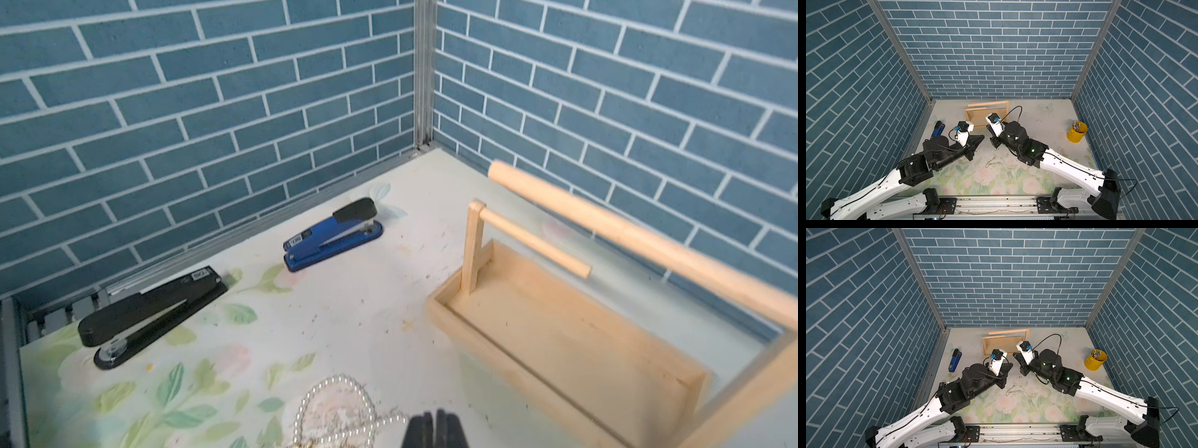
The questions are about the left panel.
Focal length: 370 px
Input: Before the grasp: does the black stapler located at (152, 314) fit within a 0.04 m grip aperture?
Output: No
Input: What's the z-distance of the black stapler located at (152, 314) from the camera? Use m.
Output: About 0.448 m
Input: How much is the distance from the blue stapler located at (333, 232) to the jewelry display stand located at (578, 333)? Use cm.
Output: About 37.2 cm
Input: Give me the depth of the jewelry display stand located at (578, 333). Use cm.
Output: About 49.7 cm
